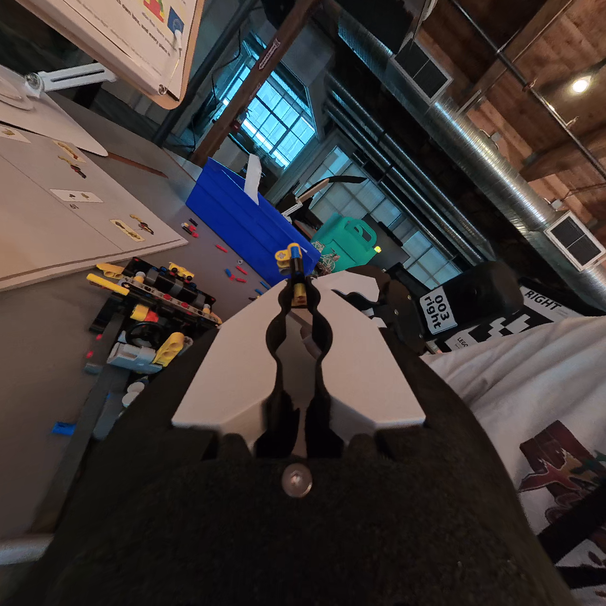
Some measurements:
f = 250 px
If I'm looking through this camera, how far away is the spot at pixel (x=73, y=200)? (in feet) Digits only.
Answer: 0.9
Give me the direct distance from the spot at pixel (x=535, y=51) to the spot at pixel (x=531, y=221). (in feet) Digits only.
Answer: 5.5
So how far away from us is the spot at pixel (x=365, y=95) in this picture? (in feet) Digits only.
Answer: 15.6
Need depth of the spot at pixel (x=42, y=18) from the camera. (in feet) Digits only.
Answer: 0.8
